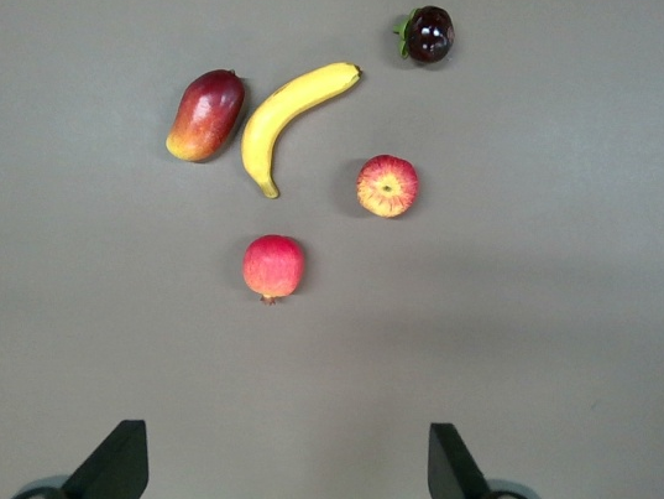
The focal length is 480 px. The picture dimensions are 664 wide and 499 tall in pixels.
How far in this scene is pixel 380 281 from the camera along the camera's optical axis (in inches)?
25.34

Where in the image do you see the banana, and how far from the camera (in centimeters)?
(291, 110), 58.3 centimeters

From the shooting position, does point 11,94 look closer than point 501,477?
Yes

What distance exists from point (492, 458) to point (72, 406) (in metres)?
0.610

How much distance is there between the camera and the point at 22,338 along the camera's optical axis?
65.9 cm

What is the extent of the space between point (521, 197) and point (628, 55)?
8.28 inches

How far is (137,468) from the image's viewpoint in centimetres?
14.1

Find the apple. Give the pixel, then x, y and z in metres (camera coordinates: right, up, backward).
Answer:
(387, 187), at (0.065, 0.072, -0.565)

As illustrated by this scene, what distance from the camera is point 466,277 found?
0.642 metres

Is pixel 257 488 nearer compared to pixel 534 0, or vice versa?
pixel 534 0

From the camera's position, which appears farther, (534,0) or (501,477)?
(501,477)

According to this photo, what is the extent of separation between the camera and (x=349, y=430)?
672 mm

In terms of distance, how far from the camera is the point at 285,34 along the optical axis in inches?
23.77

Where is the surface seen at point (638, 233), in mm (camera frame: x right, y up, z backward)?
(398, 21, -631)

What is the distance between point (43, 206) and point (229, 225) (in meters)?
0.254

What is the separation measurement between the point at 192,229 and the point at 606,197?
1.777ft

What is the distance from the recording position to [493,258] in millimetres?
638

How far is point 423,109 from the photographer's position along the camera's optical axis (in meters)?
0.614

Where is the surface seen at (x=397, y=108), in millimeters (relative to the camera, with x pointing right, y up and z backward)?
(82, 178, -615)
